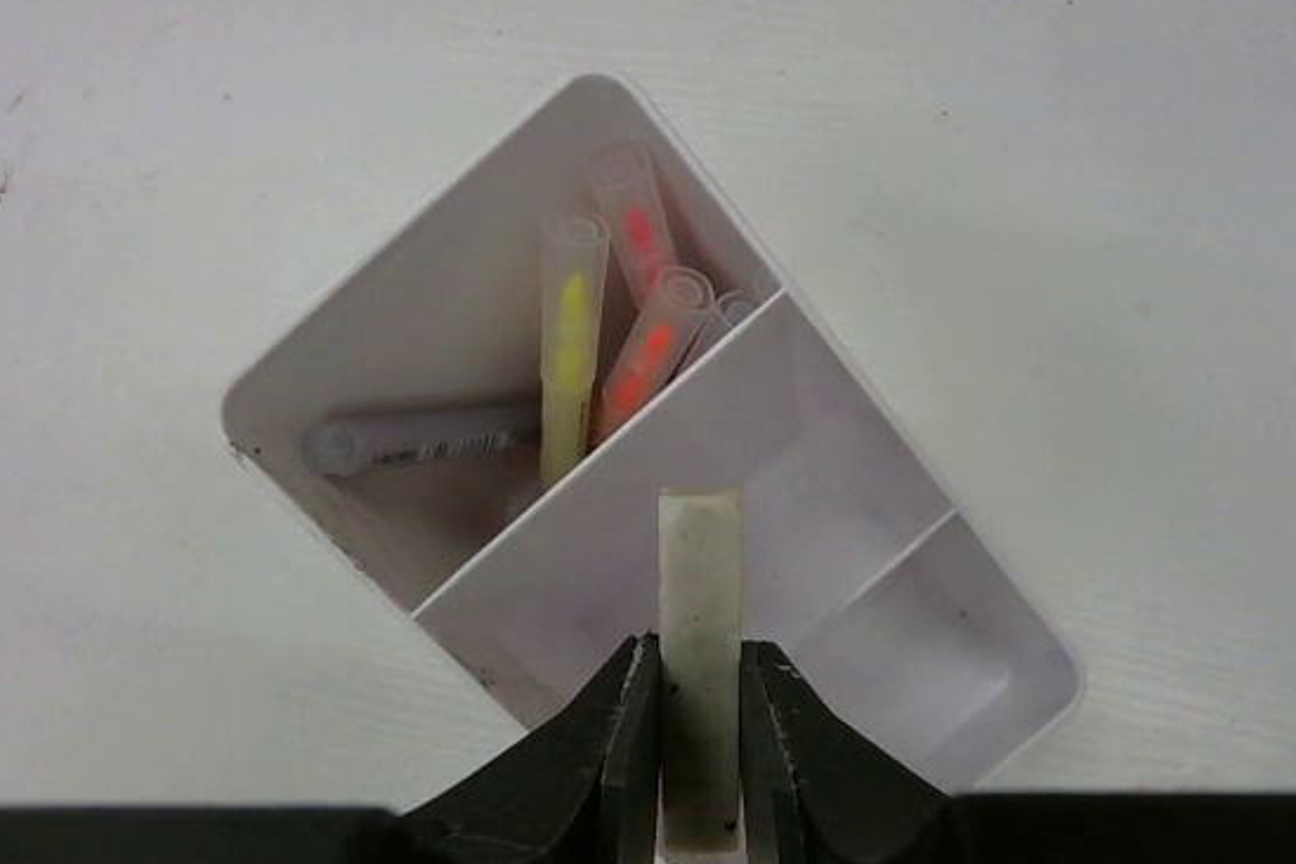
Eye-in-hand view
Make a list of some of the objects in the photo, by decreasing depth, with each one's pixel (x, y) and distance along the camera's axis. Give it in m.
- white divided tray: [862, 565]; 0.268 m
- clear plastic tube: [666, 324]; 0.197 m
- clear plastic tube: [732, 308]; 0.190 m
- clear plastic tube: [338, 447]; 0.184 m
- clear plastic tube: [574, 241]; 0.184 m
- clear plastic tube: [622, 180]; 0.178 m

